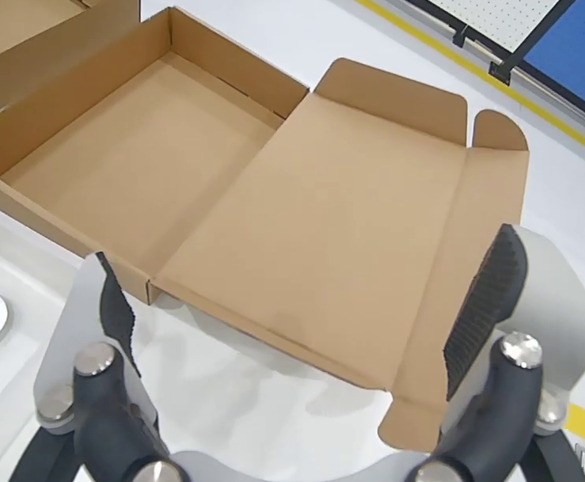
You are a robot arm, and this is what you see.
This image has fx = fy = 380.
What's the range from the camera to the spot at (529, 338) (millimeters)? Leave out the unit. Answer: 77
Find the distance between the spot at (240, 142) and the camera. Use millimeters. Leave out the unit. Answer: 470
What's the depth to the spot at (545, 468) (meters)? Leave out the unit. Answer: 0.076
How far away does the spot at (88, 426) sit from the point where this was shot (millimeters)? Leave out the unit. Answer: 74
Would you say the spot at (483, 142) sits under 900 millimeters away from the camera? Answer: Yep
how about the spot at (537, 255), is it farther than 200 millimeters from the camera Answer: Nope
